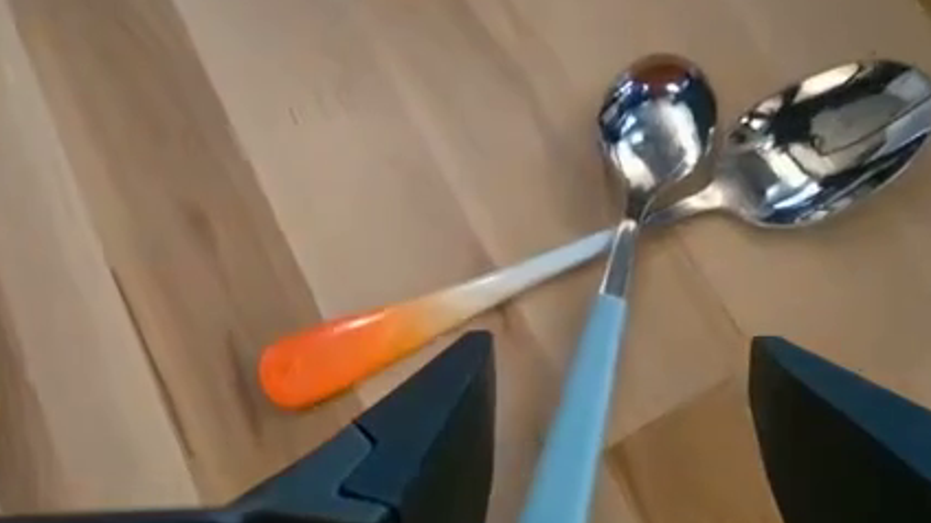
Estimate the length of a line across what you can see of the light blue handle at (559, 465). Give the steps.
True span: about 1.3 cm
Edges: (539, 461), (595, 473)
Span in pixels = sqrt((595 - 539)^2 + (473 - 461)^2) = 57 px
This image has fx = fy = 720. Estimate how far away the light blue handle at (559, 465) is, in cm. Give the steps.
Distance from the camera = focal length * true span / span in pixels = 720 * 1.3 / 57 = 16.4 cm
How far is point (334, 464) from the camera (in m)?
0.064
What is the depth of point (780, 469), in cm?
9.3
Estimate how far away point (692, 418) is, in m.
0.167
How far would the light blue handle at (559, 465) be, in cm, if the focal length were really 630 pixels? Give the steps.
Distance from the camera = focal length * true span / span in pixels = 630 * 1.3 / 57 = 14.4 cm
